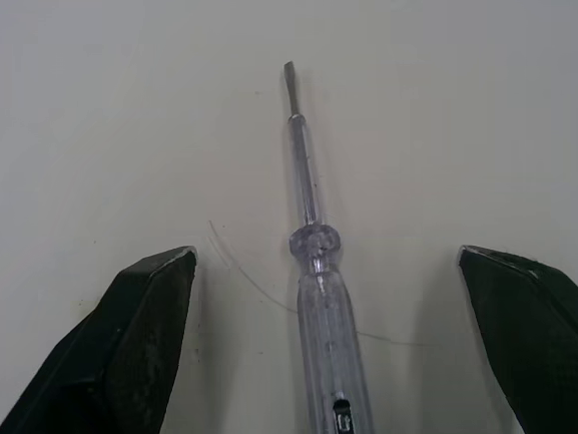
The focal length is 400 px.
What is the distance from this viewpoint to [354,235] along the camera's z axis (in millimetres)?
104

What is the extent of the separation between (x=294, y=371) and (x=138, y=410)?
0.038 m

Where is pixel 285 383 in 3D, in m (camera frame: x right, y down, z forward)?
(-0.001, 0.039, 0.091)

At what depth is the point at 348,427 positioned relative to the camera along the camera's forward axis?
0.263ft

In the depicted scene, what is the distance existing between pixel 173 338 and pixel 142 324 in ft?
0.059

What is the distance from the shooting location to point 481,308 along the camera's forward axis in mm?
90

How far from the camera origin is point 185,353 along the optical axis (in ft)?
0.316

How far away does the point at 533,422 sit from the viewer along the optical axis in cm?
7.1

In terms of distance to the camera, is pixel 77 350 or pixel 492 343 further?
pixel 492 343

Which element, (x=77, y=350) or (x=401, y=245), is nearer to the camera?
(x=77, y=350)

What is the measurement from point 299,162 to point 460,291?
0.056 m

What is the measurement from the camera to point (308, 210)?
109 millimetres

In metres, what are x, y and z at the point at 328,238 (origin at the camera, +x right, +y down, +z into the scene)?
(0.010, 0.005, 0.102)

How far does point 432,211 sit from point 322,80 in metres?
0.056

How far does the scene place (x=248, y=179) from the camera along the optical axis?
115 millimetres

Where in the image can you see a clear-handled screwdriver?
(318, 290)

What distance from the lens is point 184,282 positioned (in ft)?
0.309

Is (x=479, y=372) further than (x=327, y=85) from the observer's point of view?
No
